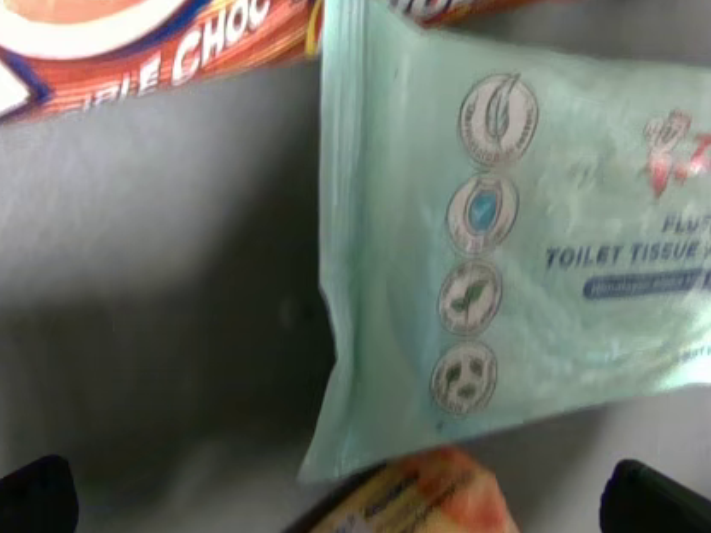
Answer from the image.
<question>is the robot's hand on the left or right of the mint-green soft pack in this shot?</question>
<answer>left</answer>
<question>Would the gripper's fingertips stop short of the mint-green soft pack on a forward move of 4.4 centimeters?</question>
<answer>no</answer>
